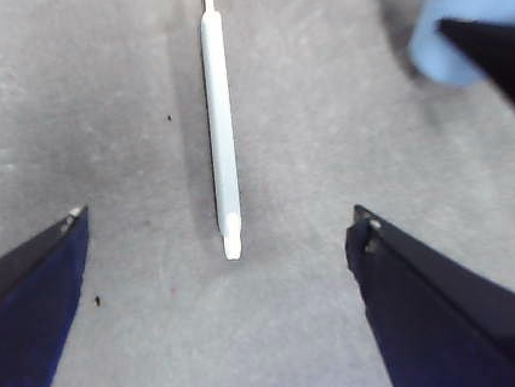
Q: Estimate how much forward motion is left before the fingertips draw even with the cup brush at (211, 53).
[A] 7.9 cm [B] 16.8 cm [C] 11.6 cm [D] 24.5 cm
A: [D]
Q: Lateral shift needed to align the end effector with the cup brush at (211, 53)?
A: left by 0.6 cm
